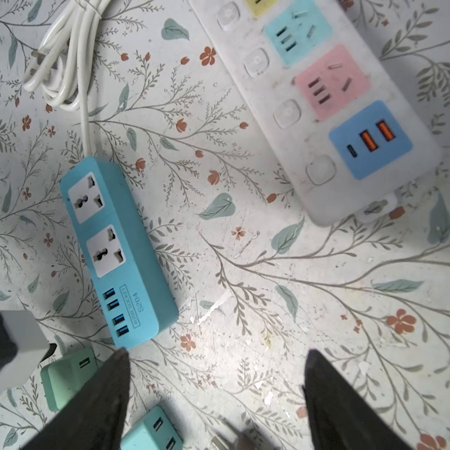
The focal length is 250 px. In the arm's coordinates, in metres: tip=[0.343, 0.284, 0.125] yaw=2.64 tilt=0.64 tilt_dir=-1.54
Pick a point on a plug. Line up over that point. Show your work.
Plug: pixel (334, 81)
Where the gripper would land: (265, 296)
Error right in the picture ≈ 0.052 m
Error up in the picture ≈ 0.136 m
Picture right, in the arm's axes = (cos(yaw), sin(yaw)) = (cos(2.64), sin(2.64)) = (-0.877, 0.481)
Picture up, in the arm's axes = (-sin(yaw), cos(yaw)) = (-0.481, -0.877)
Move = error right · picture right + error up · picture up = 0.052 · (-0.877, 0.481) + 0.136 · (-0.481, -0.877) = (-0.111, -0.094) m
Goal = tip + move = (0.343, 0.284) + (-0.111, -0.094) = (0.232, 0.190) m
Distance to move = √((-0.111)² + (-0.094)²) = 0.145 m
Already lined up (within 0.02 m)? 0.145 ≥ 0.02, so no
